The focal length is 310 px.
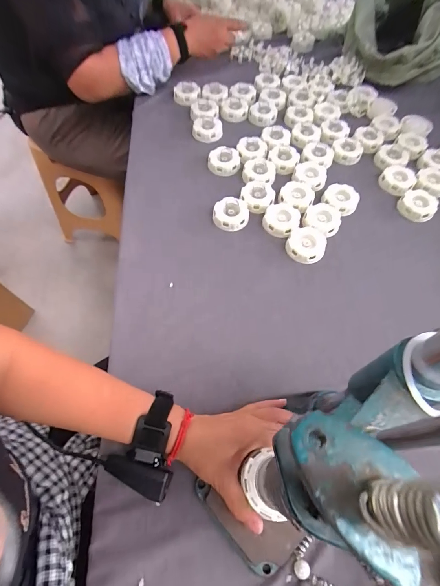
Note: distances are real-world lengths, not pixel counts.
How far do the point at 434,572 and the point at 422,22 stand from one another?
3.401ft

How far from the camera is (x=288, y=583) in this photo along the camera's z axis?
316 millimetres

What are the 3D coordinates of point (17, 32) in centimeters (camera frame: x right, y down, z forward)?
(-42.8, -55.0, 65.6)

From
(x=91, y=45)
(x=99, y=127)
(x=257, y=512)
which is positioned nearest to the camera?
(x=257, y=512)

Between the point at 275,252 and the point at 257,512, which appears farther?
the point at 275,252

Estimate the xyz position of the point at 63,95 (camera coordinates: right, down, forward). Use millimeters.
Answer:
(-373, -473, 743)

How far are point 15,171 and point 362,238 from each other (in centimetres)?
161.8

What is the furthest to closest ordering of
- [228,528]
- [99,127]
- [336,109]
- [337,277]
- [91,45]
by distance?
[99,127], [336,109], [91,45], [337,277], [228,528]

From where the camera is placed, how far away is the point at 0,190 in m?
1.384

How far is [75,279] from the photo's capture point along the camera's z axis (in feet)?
4.249

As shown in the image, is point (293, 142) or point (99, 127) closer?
point (293, 142)

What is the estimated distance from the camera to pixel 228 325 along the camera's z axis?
470mm

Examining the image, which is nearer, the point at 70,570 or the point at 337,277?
the point at 70,570

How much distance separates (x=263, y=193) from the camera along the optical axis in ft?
1.866

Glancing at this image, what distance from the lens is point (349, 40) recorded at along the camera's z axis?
81.0 cm

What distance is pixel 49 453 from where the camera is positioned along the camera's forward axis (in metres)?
0.385

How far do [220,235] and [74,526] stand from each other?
444mm

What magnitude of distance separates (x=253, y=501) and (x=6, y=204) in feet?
5.067

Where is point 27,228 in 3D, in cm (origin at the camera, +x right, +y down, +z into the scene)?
(-83.0, -27.8, 134.0)

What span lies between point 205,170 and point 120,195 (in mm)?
472

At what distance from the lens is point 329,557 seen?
325mm

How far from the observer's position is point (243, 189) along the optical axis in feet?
1.878

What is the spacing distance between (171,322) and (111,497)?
0.228m
